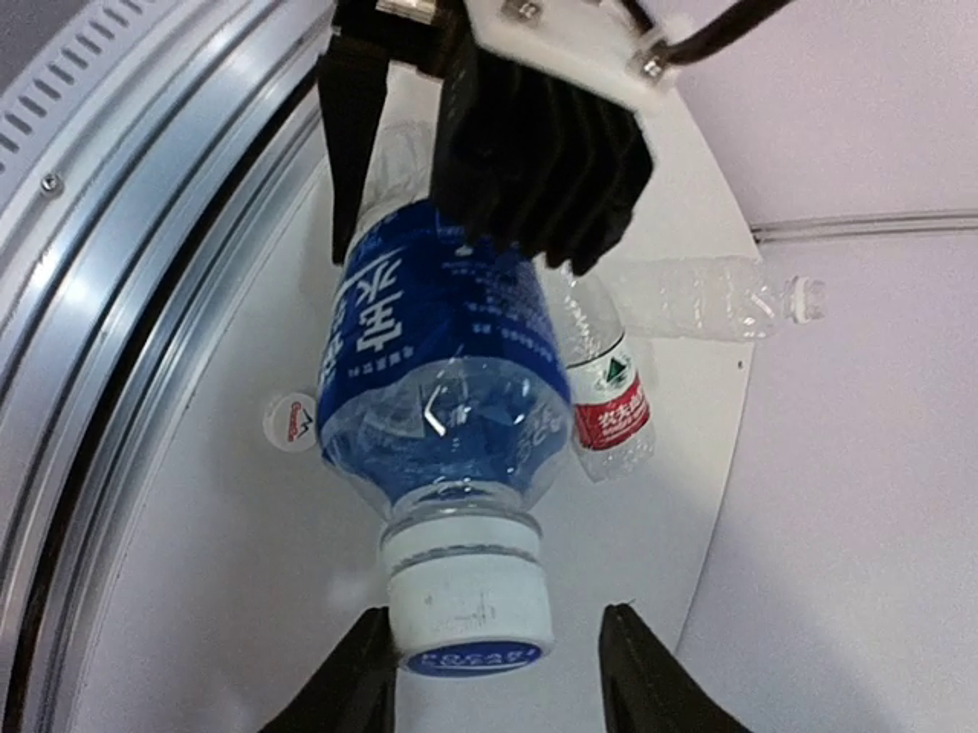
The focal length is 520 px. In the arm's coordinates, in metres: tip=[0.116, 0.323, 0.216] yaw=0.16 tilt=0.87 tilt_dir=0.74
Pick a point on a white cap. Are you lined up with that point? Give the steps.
White cap: pixel (469, 607)
Spot straight below the gripper: (497, 633)
Error right in the picture ~ -0.012 m
Error up in the picture ~ 0.012 m
Picture right, in the arm's axes = (cos(yaw), sin(yaw)) = (cos(0.16), sin(0.16)) = (0.987, 0.159)
Picture up, in the arm's axes = (-sin(yaw), cos(yaw)) = (-0.159, 0.987)
Move = error right * picture right + error up * picture up = -0.012 * (0.987, 0.159) + 0.012 * (-0.159, 0.987) = (-0.014, 0.010) m
Target = tip + move = (0.116, 0.323) + (-0.014, 0.010) = (0.102, 0.333) m
Distance to move = sqrt((-0.014)**2 + 0.010**2) = 0.017 m
Lined up (within 0.02 m)? 0.017 < 0.02, so yes
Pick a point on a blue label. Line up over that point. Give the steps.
Blue label: pixel (486, 657)
Spot straight below the gripper: (497, 633)
Error right in the picture ~ -0.009 m
Error up in the picture ~ 0.000 m
Picture right, in the arm's axes = (cos(yaw), sin(yaw)) = (cos(0.16), sin(0.16)) = (0.987, 0.159)
Picture up, in the arm's axes = (-sin(yaw), cos(yaw)) = (-0.159, 0.987)
Move = error right * picture right + error up * picture up = -0.009 * (0.987, 0.159) + 0.000 * (-0.159, 0.987) = (-0.009, -0.001) m
Target = tip + move = (0.116, 0.323) + (-0.009, -0.001) = (0.107, 0.322) m
Distance to move = sqrt((-0.009)**2 + (-0.001)**2) = 0.009 m
Lined up before moving (within 0.02 m)? 0.009 < 0.02, so yes
